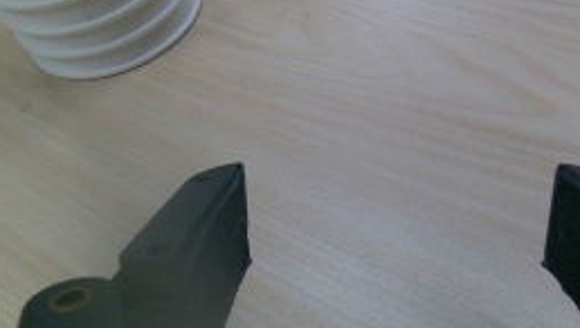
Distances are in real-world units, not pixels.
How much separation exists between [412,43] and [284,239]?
10.2cm

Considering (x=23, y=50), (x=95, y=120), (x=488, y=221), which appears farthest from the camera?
(x=23, y=50)

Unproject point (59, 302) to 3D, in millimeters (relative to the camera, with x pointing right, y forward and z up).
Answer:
(-30, 70, -19)

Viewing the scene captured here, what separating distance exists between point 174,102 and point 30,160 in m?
0.061

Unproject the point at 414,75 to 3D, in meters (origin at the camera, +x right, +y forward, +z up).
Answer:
(0.050, 0.192, 0.036)

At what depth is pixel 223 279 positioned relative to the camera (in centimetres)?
8.9

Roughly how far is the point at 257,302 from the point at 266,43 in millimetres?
120

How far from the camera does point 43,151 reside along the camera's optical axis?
0.701 ft

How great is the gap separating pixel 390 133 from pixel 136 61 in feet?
0.403

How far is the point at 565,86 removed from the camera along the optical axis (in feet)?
0.564

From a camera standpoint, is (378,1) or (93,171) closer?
(93,171)

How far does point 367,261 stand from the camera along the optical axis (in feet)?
0.494

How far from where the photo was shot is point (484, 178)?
15.8cm

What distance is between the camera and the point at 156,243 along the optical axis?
2.95 inches

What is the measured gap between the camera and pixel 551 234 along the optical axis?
9.7 cm

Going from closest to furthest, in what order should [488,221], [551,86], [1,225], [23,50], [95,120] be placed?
[488,221] < [551,86] < [1,225] < [95,120] < [23,50]

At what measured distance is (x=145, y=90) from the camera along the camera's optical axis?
22.2cm

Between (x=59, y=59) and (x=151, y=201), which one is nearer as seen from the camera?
(x=151, y=201)

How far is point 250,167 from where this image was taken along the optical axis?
18.3 cm

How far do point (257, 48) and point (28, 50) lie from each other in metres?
0.120

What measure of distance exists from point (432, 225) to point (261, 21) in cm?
13.3

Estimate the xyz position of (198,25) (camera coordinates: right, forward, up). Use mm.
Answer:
(-43, 243, 67)
